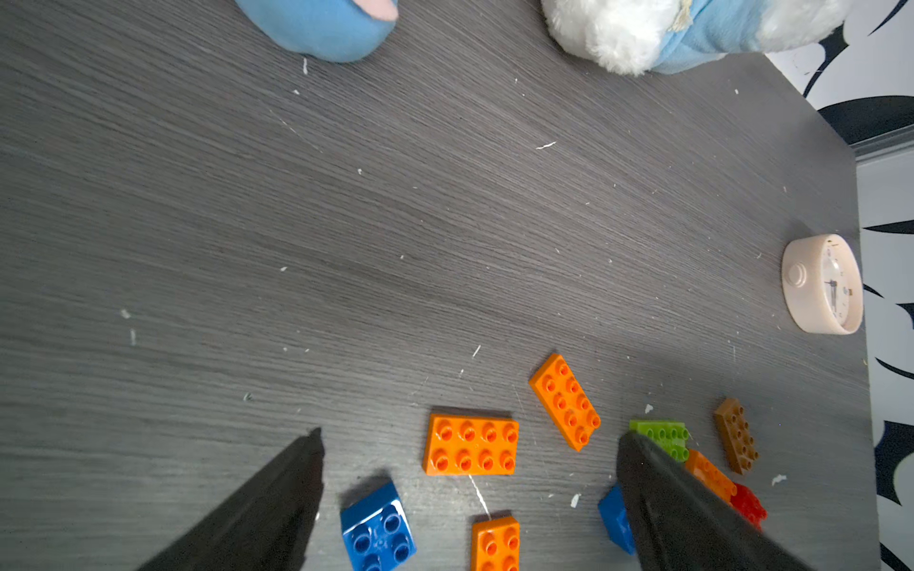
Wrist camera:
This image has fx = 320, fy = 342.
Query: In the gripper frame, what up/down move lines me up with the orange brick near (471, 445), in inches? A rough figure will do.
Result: 4 in down
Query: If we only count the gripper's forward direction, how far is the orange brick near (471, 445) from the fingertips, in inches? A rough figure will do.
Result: 3 in
